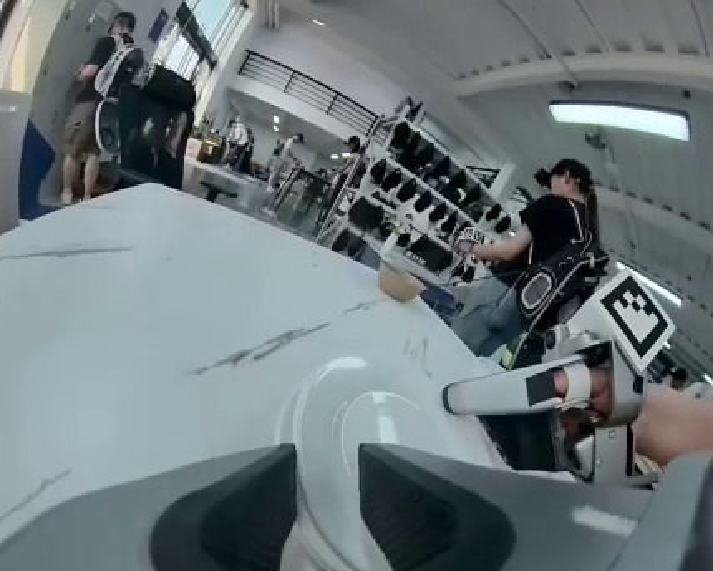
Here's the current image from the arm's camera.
Please give distance of the point at (246, 287) from the point at (418, 380). Measure in m.

0.22 m.

What's the distance from my viewpoint to the point at (524, 155)? Measure in m.

3.26 m.

depth of the point at (418, 380)
Measure in m.

0.27 m.

When you look at this photo, can you tell me which of the two, the point at (435, 248) or the point at (246, 287), is positioned farther away from the camera that took it?

The point at (435, 248).

Tell me the distance from the camera to the point at (198, 374). Measure in m.

0.13 m.

depth of the point at (470, 180)
Measure in m.

2.78 m.

how far away is the point at (340, 239) from the camera in this shot
Measure in m.

2.62 m.

Distance of the point at (340, 239) relative to the point at (435, 248)? Measure in m.

1.19 m.

